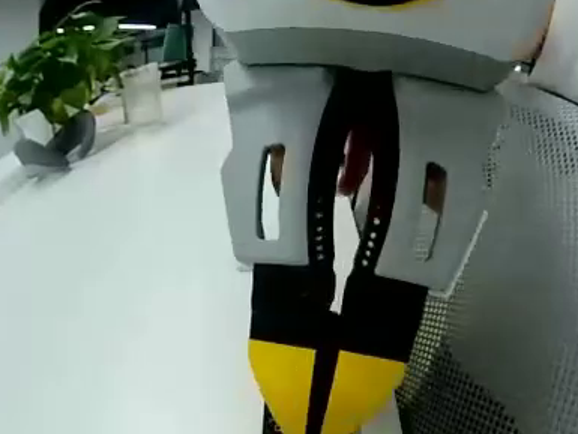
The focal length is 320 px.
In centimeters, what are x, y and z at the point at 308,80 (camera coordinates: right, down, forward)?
(0.5, -4.1, 8.9)

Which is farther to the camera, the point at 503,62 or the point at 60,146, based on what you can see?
the point at 60,146

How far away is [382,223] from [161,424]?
136mm

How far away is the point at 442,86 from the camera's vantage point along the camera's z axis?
0.261 feet

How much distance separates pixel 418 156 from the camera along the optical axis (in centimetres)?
8.4

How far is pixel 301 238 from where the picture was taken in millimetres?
95

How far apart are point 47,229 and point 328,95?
35.4cm

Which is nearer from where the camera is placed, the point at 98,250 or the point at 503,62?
the point at 503,62

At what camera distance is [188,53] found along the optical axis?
5.115 ft

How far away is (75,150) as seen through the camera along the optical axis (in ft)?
1.601

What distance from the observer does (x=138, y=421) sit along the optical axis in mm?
121

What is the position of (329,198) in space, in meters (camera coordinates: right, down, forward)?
(0.013, -0.006, 0.100)

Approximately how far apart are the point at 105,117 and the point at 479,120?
95.8 centimetres

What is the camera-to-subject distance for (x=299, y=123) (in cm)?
9.1

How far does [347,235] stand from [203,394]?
6.55 inches

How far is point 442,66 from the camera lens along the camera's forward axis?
0.073m

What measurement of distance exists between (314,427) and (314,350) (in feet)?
0.118

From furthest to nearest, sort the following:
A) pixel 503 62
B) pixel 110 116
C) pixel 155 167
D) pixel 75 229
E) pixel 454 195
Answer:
pixel 110 116, pixel 155 167, pixel 75 229, pixel 454 195, pixel 503 62

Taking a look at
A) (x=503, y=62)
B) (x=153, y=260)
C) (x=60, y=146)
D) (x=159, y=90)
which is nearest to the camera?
(x=503, y=62)

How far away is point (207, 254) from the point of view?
23.9cm

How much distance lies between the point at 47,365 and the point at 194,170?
29.0cm

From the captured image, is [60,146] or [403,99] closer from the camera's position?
[403,99]

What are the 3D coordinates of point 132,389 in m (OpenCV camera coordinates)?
(-0.087, 0.087, 0.137)
